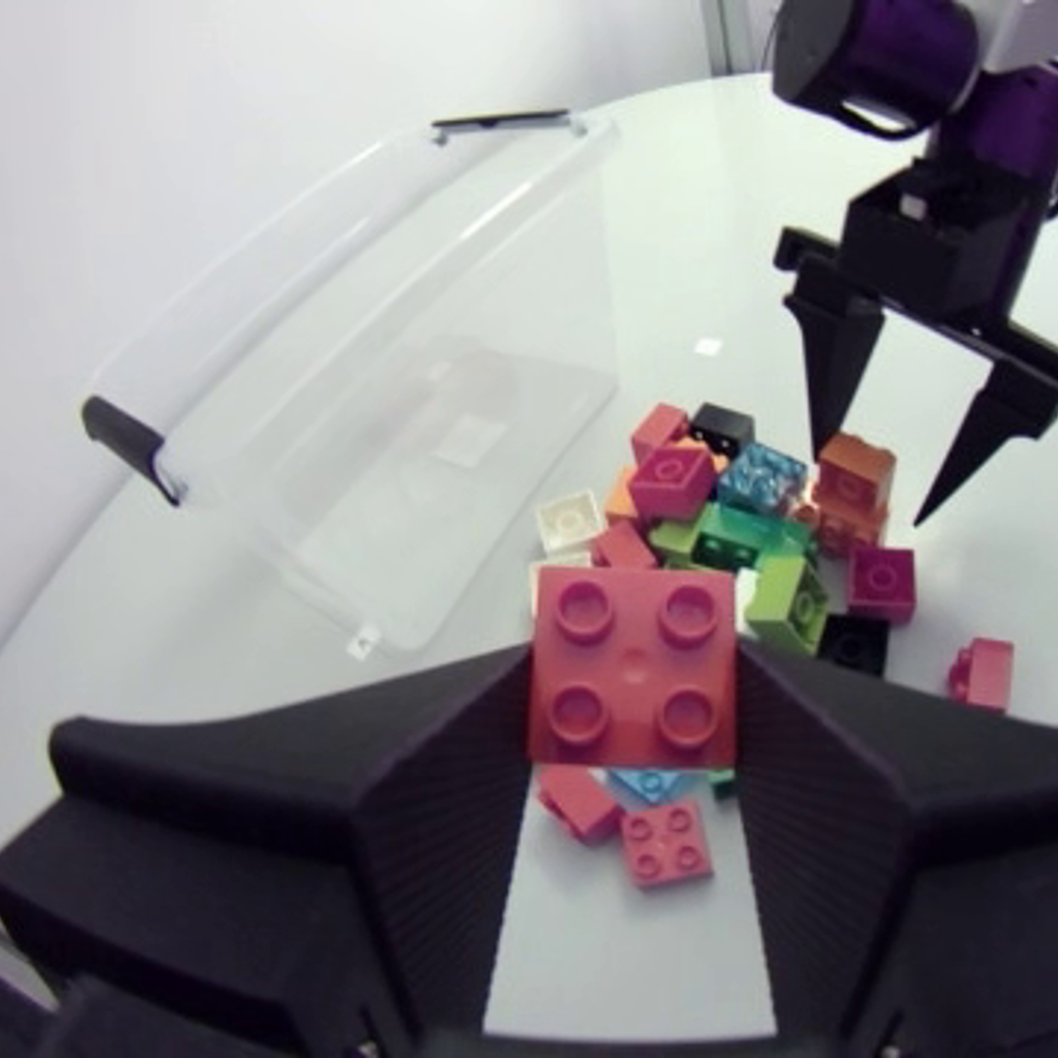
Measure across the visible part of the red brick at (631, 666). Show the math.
Real size ≈ 3.1 cm
Opposite edges: (631, 565), (631, 768)
Size in the image = 768 - 565 = 203 px
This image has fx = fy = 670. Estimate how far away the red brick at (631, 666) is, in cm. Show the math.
Depth = focal length · real size / size in the image = 670 · 3.1 / 203 = 10.2 cm
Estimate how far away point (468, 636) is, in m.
0.34
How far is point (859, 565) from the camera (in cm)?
30.3
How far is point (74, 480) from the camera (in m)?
0.46
